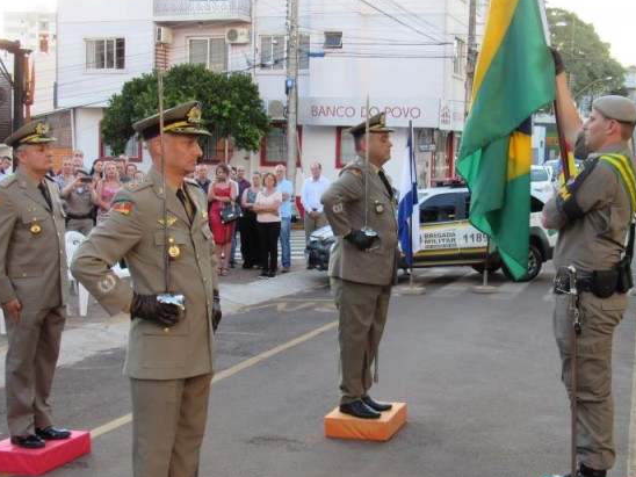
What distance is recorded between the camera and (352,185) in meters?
6.69

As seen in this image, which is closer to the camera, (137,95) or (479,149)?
(479,149)

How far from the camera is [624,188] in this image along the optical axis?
5.10 metres

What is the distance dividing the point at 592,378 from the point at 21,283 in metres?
3.82

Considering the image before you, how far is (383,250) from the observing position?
21.9 feet

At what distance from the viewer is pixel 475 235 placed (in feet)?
52.7

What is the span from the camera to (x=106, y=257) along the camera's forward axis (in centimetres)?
435

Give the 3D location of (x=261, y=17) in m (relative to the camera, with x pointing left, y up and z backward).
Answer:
(2.29, 8.99, -35.56)

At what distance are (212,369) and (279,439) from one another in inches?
82.6

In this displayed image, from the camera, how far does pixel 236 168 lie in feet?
63.9

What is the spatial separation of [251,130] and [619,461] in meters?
27.2

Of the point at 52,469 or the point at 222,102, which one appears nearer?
the point at 52,469

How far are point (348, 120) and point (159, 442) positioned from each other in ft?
98.6

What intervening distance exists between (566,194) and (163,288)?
7.84ft

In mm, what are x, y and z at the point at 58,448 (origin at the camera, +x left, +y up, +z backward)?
(1773, -1436, -6001)

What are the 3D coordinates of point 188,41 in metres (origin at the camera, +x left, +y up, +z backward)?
(5.44, 8.30, -36.72)

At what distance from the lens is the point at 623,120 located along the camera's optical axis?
516cm

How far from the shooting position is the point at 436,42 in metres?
34.6

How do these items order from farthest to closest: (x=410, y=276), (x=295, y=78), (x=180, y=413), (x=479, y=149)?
(x=295, y=78), (x=410, y=276), (x=479, y=149), (x=180, y=413)

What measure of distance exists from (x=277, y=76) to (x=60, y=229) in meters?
29.5

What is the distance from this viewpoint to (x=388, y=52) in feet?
113

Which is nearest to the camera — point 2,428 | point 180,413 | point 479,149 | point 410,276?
point 180,413

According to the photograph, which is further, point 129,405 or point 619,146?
point 129,405
